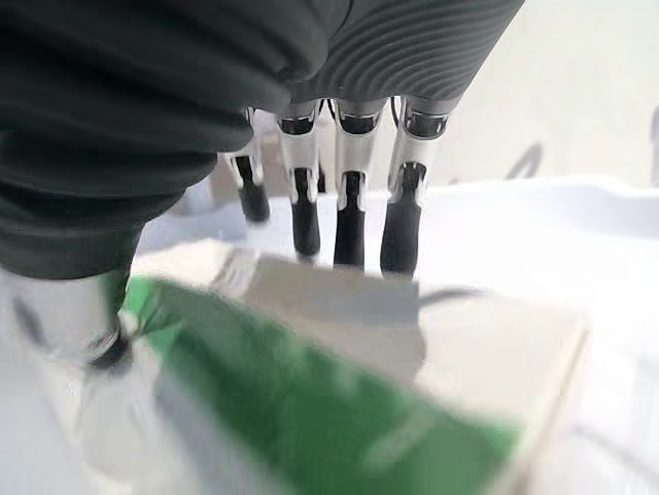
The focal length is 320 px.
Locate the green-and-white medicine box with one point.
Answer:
(308, 413)

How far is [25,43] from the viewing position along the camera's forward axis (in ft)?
0.114
